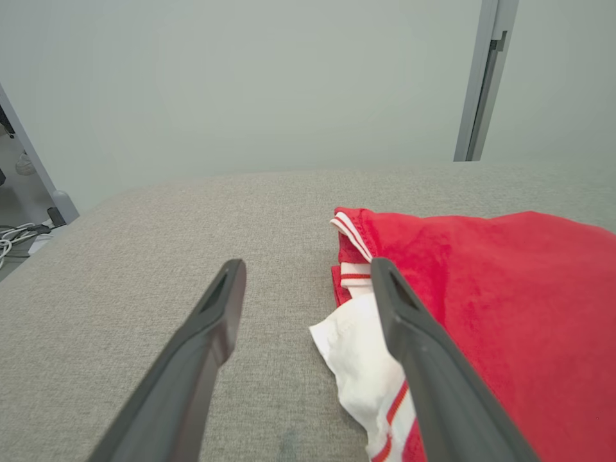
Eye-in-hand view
farther object (pixel (134, 226) | pixel (201, 42)): pixel (201, 42)
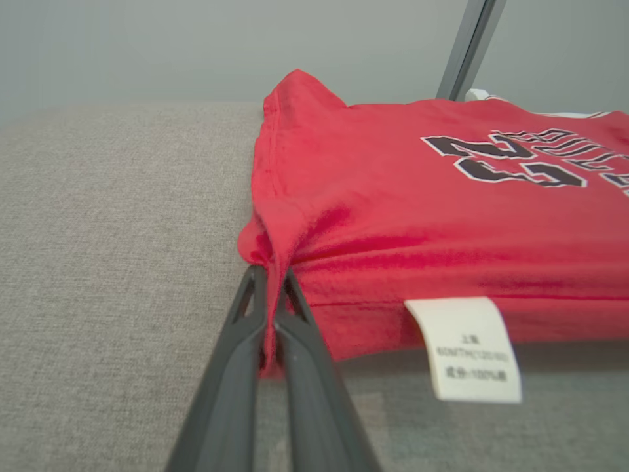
farther object (pixel (101, 36) | pixel (137, 226)): pixel (101, 36)
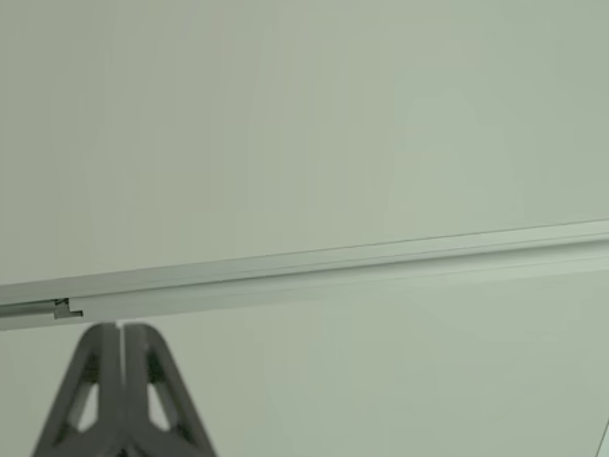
farther object (pixel (410, 375) | pixel (138, 206)): pixel (410, 375)
